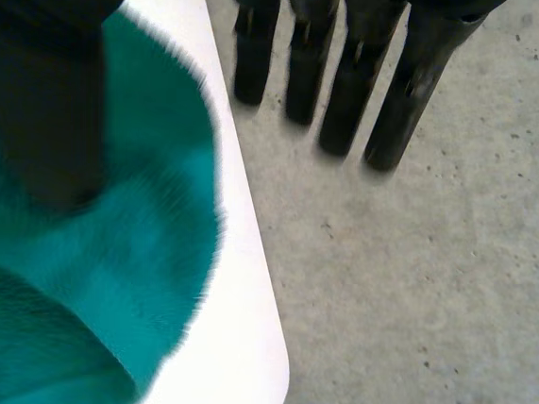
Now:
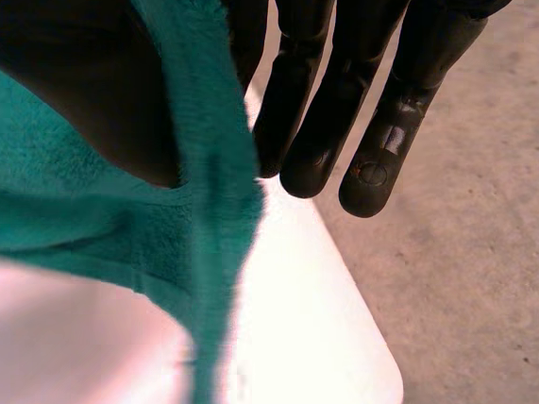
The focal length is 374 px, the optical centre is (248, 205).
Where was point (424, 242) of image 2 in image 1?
[359, 216]
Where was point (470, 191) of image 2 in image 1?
[429, 167]
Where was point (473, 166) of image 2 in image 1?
[440, 139]
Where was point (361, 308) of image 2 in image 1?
[265, 280]
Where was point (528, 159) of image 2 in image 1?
[500, 145]
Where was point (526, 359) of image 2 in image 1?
[427, 363]
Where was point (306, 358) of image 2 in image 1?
[199, 338]
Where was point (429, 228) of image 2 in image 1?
[369, 202]
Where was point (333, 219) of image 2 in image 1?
[259, 164]
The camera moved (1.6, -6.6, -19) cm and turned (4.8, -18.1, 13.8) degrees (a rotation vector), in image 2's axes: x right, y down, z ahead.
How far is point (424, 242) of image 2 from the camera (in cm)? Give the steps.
Same point in image 1: (359, 216)
Lens distortion: small
Corrected for the turn = (359, 216) rotated by (-4.8, 18.1, -13.8) degrees = (509, 205)
Parallax in x = 509 - 424 = 85 px
Pixels from centre = 509 - 248 = 261 px
Depth = (focal length · move right - pixels from centre · move ahead) / parallax = (374 · 1.6 - 261 · (-19)) / 85 = (598.4 - (-4959)) / 85 = 5557.4 / 85 = 65.4 cm
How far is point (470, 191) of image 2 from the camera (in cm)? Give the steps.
Same point in image 1: (429, 167)
Lens distortion: small
Corrected for the turn = (429, 167) rotated by (-4.8, 18.1, -13.8) degrees = (588, 125)
Parallax in x = 588 - 470 = 118 px
Pixels from centre = 588 - 248 = 340 px
Depth = (focal length · move right - pixels from centre · move ahead) / parallax = (374 · 1.6 - 340 · (-19)) / 118 = (598.4 - (-6460)) / 118 = 7058.4 / 118 = 59.8 cm
